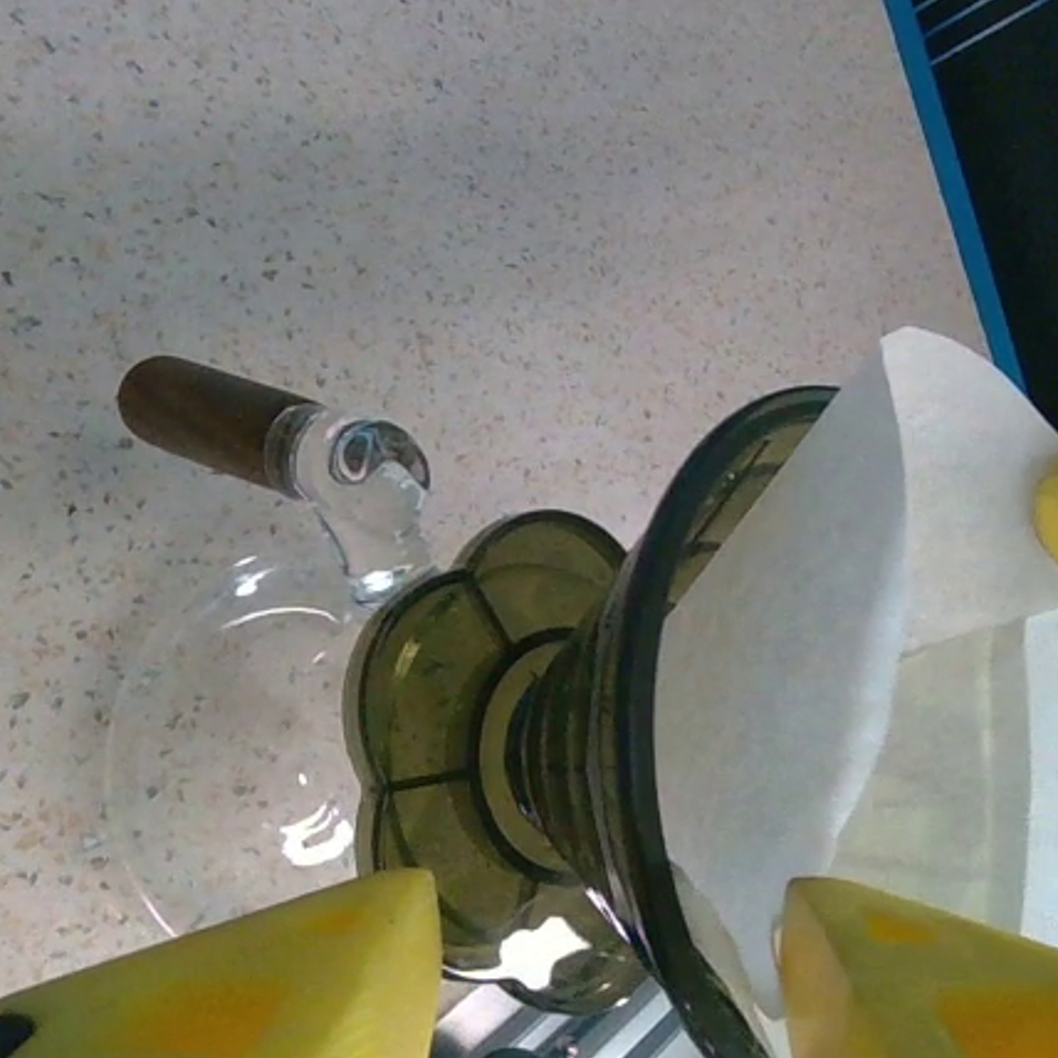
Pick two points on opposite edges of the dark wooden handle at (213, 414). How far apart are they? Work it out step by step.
Actual size ≈ 2.0 cm
Endpoints: (198, 463), (226, 373)
Size in pixels = √((226 - 198)² + (463 - 373)²) = 94 px
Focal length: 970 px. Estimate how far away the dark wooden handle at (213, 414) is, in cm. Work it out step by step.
Distance from the camera = focal length × actual size / size in pixels = 970 × 2.0 / 94 = 20.6 cm
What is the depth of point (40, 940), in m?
0.223
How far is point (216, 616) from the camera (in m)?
0.263
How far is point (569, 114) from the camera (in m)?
0.389
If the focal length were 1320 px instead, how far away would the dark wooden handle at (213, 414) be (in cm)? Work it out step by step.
Distance from the camera = focal length × actual size / size in pixels = 1320 × 2.0 / 94 = 28.1 cm
